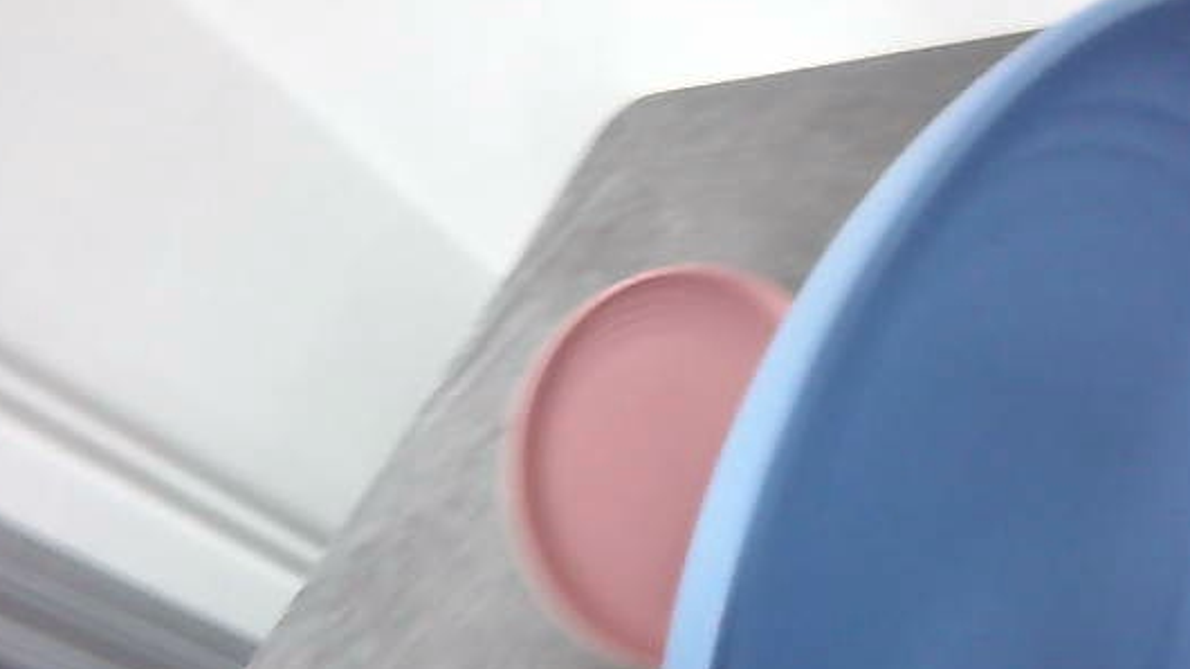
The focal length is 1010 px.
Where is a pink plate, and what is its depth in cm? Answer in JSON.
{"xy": [632, 393], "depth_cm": 49.5}
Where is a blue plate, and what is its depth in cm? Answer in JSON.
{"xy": [1024, 584], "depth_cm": 16.4}
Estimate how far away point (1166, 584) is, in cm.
18.5
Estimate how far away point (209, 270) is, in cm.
142.6
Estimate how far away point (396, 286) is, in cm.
160.1
